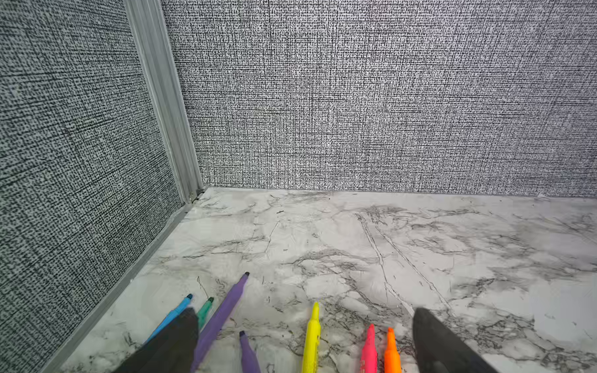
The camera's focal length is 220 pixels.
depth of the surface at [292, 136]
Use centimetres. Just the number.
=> 50
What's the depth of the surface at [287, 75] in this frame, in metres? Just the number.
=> 0.46
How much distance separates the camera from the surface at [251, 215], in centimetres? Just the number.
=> 42
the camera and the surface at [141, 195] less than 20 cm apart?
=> No.
